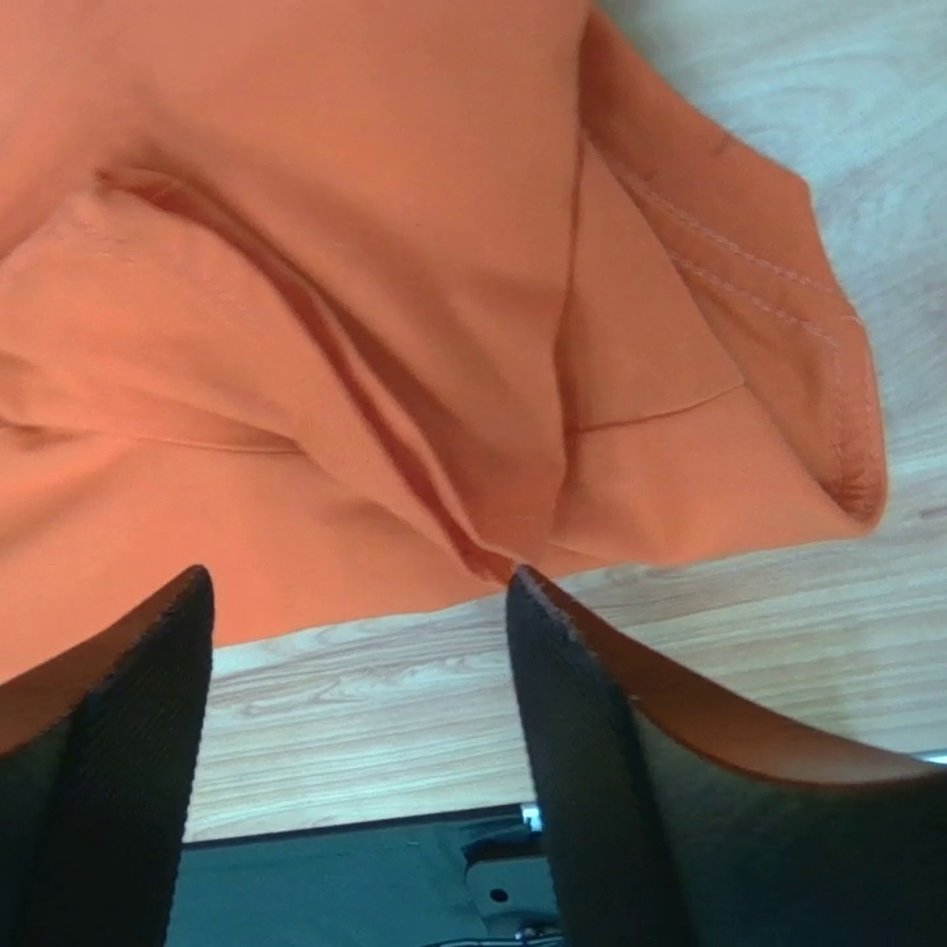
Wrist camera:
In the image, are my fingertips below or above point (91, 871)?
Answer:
above
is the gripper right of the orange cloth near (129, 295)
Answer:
yep
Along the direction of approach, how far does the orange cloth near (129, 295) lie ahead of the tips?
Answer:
~3.9 inches
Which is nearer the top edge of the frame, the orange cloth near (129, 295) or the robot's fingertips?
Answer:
the orange cloth near (129, 295)
